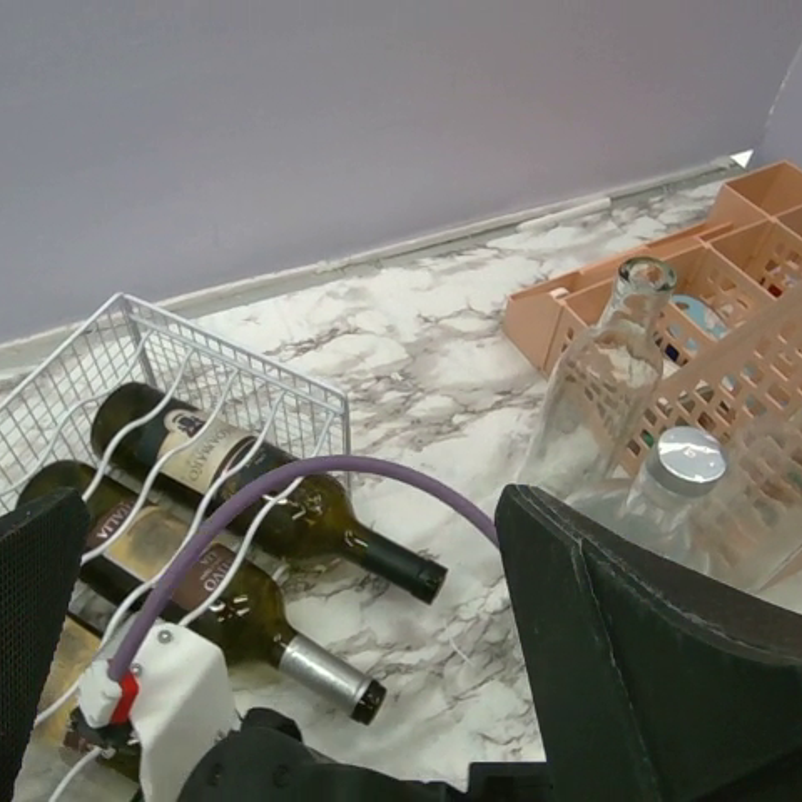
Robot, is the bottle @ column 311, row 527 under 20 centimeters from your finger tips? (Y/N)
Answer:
N
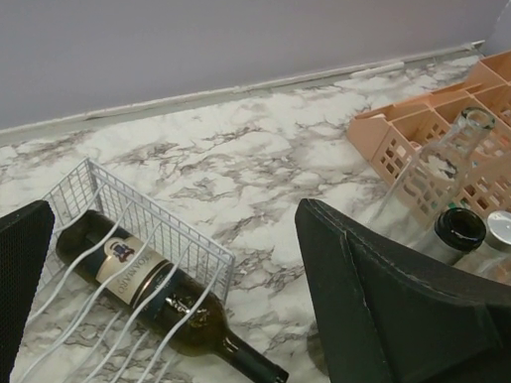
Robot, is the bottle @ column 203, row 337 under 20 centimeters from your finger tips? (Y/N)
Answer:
N
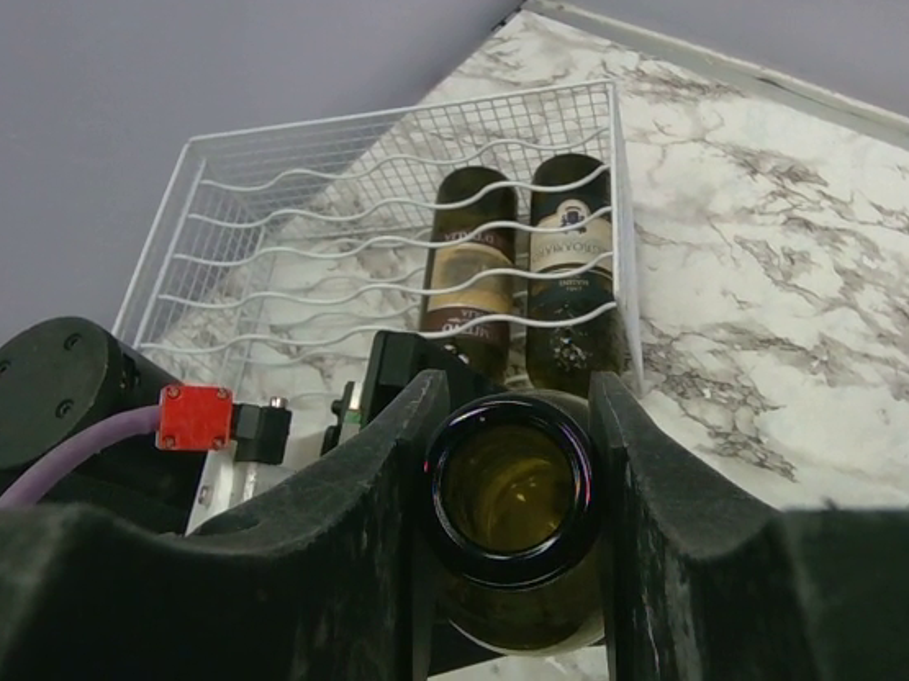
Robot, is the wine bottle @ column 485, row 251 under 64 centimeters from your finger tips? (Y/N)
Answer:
Y
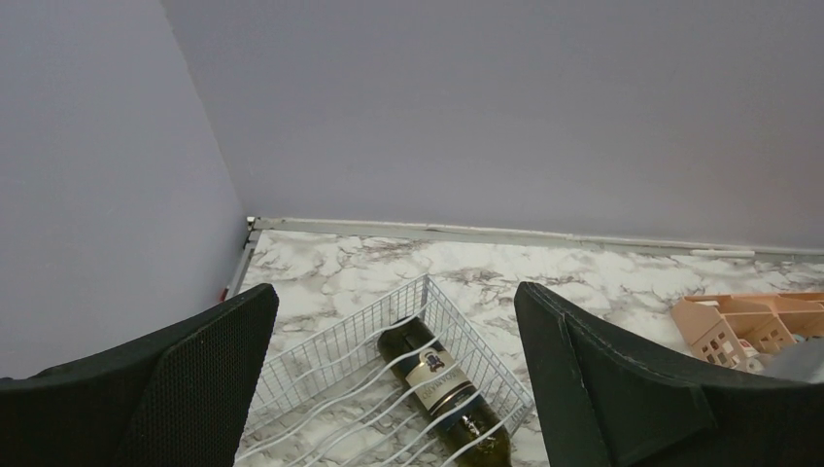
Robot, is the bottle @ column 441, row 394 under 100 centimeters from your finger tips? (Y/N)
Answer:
Y
